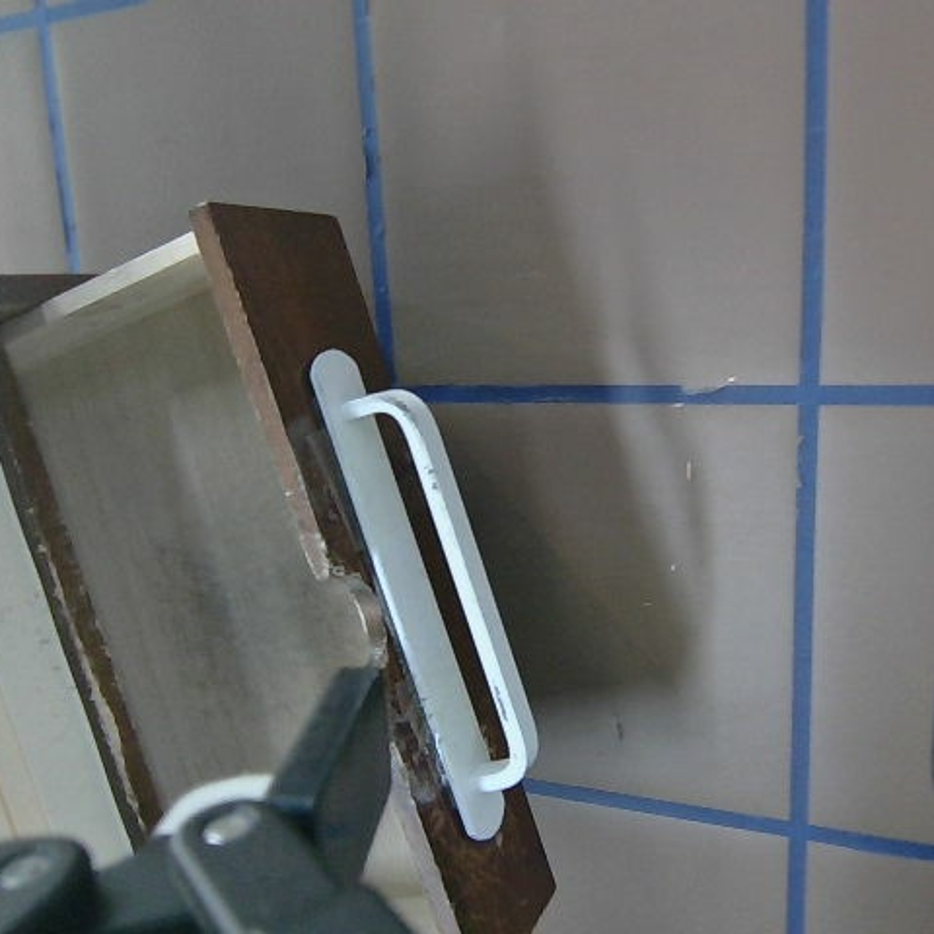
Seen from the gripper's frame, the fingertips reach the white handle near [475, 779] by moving 62 mm to the left, 126 mm down and 179 mm forward.
